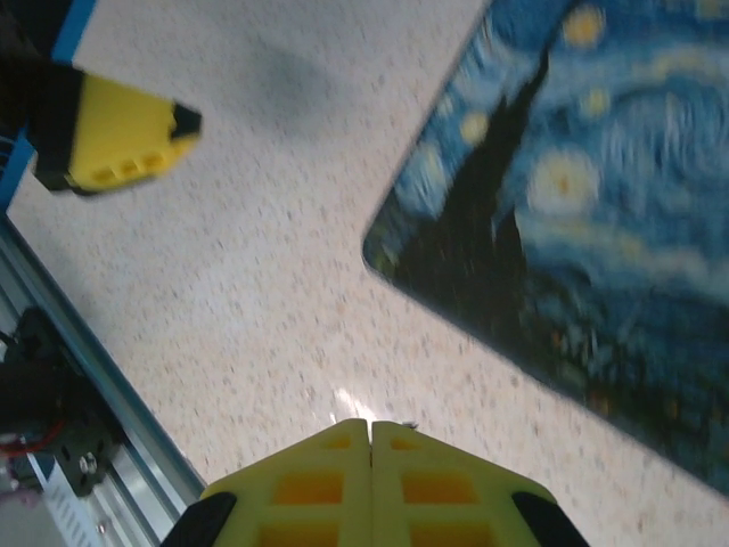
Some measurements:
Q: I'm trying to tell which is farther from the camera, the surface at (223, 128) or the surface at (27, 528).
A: The surface at (27, 528).
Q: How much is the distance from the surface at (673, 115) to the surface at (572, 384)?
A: About 8.9 cm.
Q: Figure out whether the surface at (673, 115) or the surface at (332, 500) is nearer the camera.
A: The surface at (332, 500).
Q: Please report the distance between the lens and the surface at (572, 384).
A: About 14.0 cm.
